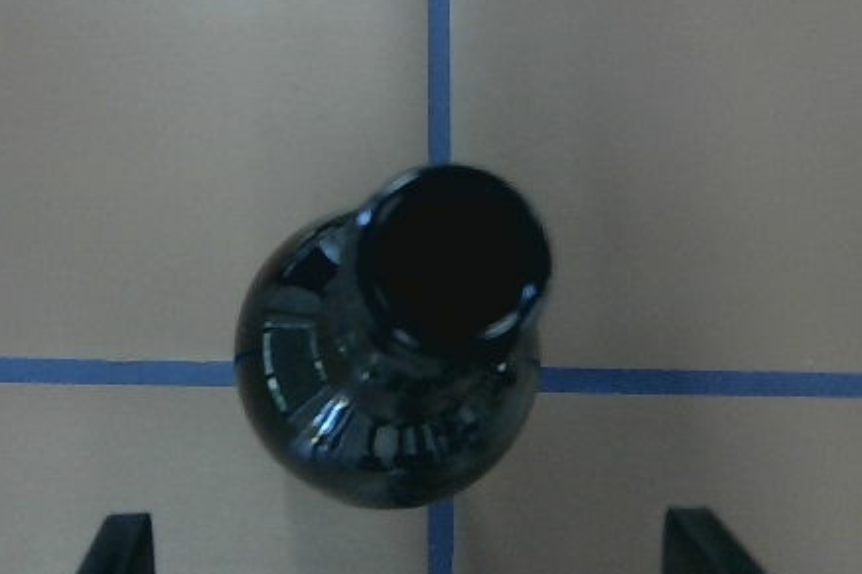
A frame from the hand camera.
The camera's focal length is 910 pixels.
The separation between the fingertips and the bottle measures 0.06 metres.
